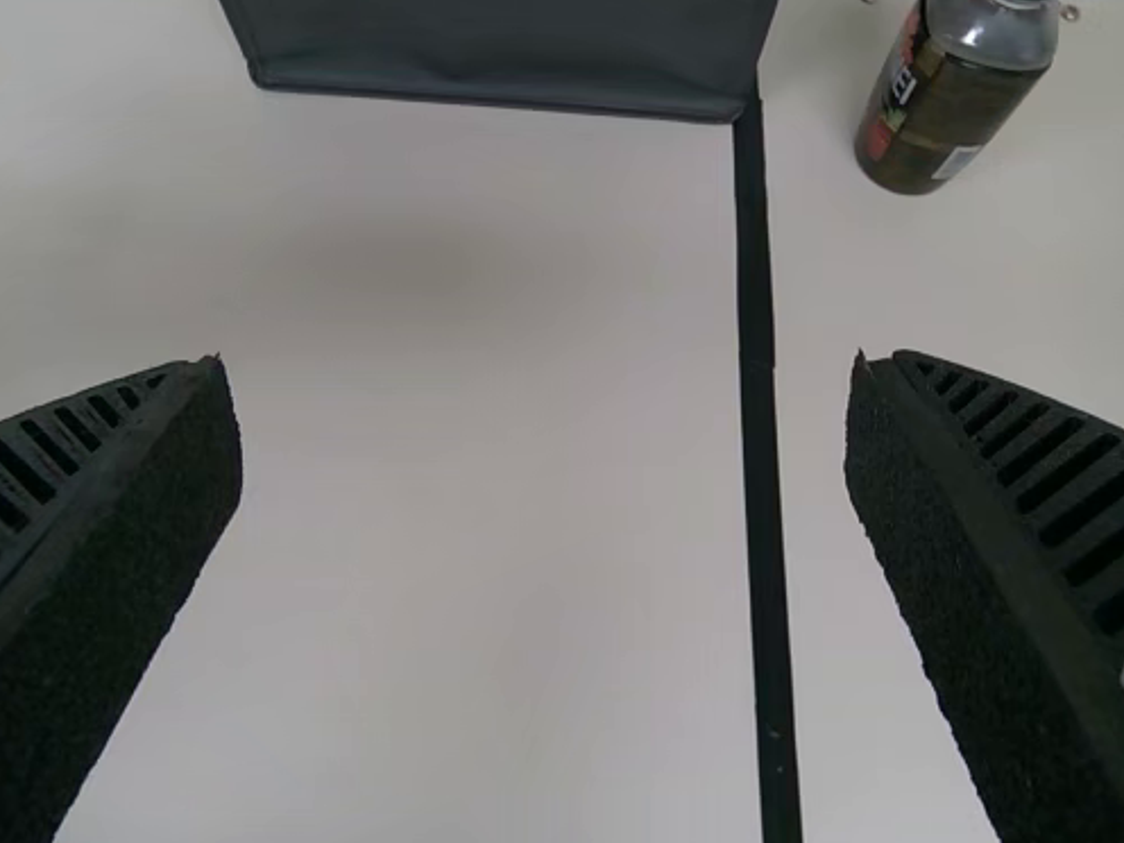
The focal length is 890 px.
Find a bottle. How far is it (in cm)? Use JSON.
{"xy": [980, 35], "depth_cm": 42.3}
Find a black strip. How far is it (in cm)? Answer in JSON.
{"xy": [753, 234], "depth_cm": 50.9}
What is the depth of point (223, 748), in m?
0.380
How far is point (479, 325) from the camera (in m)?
0.473
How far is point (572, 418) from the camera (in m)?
0.454
